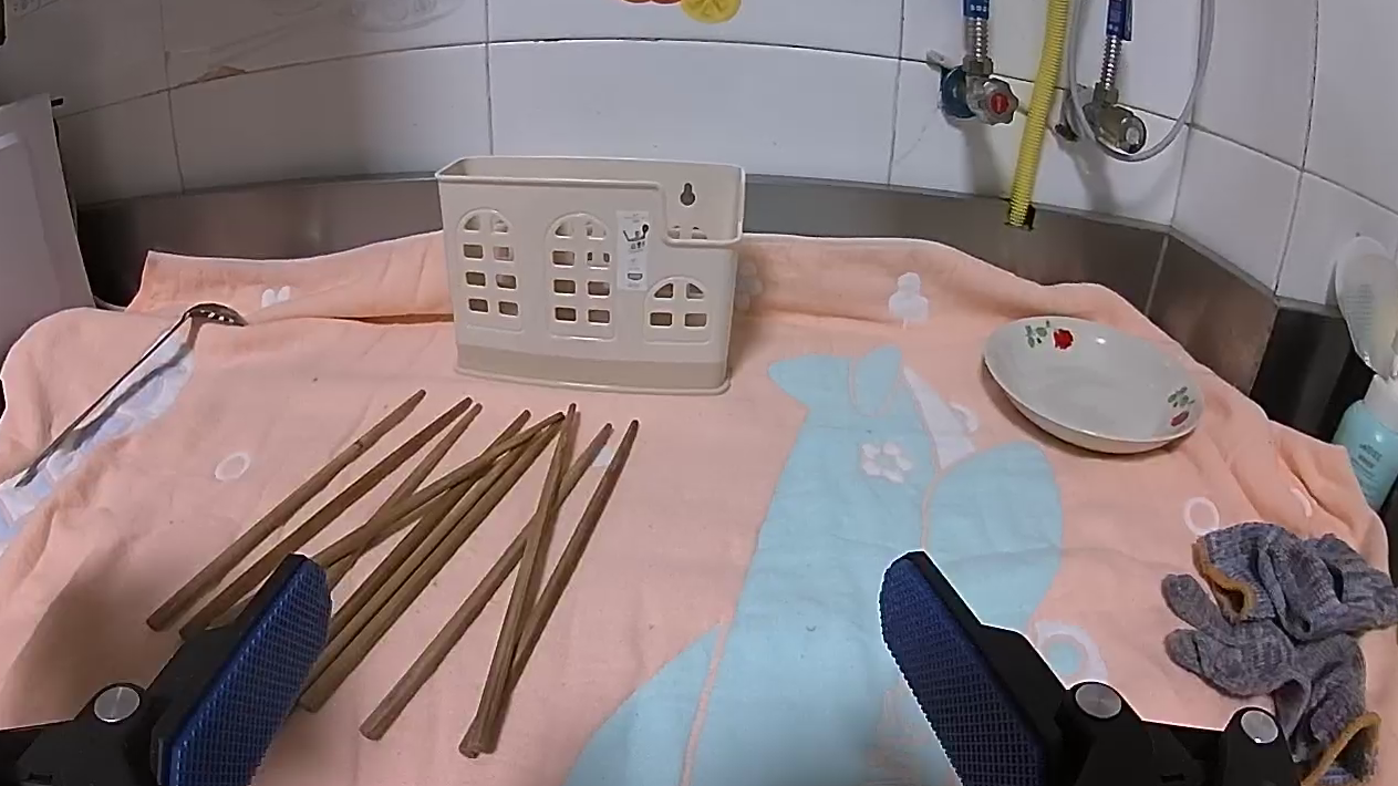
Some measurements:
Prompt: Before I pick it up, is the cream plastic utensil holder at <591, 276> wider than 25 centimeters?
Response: No

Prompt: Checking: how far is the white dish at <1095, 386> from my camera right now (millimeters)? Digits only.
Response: 424

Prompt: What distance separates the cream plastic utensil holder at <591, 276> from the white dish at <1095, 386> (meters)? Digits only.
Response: 0.393

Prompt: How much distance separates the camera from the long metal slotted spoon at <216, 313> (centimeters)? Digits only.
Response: 50.3

